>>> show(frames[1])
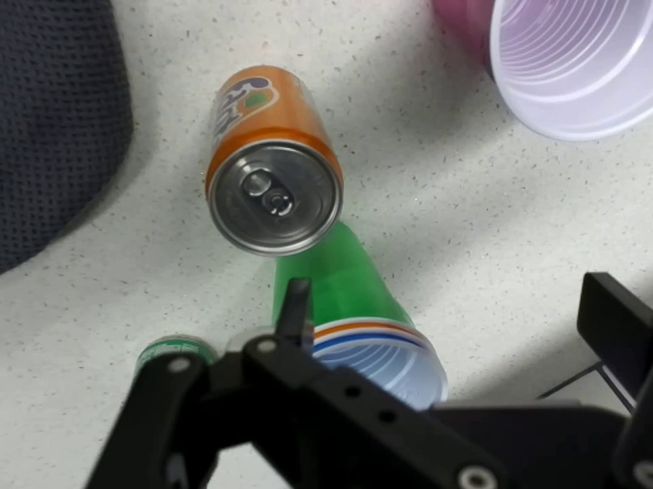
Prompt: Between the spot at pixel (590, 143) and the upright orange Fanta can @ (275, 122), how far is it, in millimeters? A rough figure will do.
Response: 243 mm

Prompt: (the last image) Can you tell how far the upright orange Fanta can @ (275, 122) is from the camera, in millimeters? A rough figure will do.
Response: 194 mm

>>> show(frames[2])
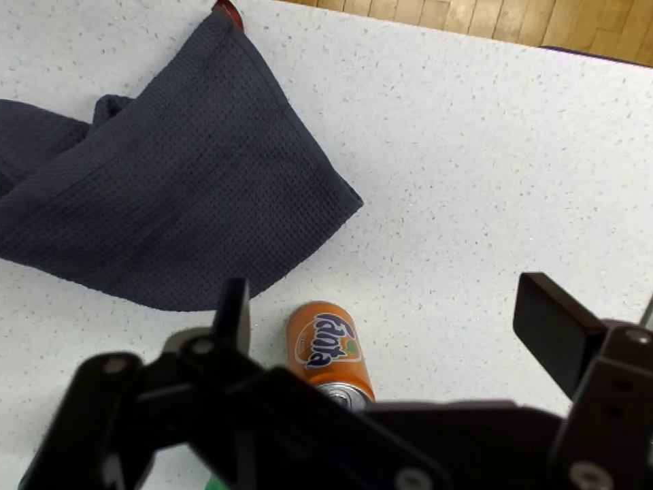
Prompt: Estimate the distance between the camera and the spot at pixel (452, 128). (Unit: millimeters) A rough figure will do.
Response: 360 mm

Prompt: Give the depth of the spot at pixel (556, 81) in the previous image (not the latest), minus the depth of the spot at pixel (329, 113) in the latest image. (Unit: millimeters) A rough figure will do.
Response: -139 mm

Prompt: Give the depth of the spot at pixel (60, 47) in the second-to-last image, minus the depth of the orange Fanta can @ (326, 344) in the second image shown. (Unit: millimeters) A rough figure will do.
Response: -130 mm

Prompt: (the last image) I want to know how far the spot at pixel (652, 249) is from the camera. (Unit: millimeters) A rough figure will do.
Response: 411 mm

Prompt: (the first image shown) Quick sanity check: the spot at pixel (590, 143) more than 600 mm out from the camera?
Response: no

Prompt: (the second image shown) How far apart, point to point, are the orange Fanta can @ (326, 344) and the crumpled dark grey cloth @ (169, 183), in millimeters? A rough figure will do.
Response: 153 mm

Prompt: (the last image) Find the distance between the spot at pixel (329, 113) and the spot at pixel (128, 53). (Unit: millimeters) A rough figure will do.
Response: 140 mm

